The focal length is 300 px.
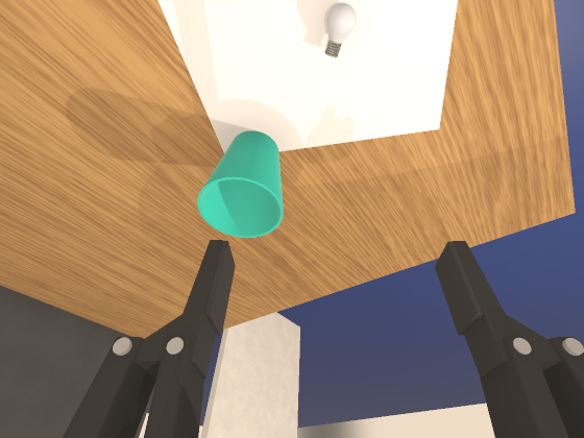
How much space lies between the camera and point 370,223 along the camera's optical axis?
1.583 feet

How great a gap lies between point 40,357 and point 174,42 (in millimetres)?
729

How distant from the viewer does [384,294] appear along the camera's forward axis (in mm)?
1848

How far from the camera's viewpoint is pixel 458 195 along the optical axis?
42.9 centimetres

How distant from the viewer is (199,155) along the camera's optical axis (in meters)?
0.406

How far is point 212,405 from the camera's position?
1438 millimetres

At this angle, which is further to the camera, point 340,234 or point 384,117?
point 340,234

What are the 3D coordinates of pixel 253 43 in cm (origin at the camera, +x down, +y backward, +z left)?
(-17.7, -30.0, 3.6)

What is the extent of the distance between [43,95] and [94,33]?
0.360 ft

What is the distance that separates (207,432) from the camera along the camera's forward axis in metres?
1.368

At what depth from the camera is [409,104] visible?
335 mm

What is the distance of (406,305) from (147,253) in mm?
1760

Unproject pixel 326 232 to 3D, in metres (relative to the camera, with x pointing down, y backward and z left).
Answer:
(0.021, -0.503, -0.062)

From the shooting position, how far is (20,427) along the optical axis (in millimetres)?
625

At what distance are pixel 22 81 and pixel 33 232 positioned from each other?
0.294 m
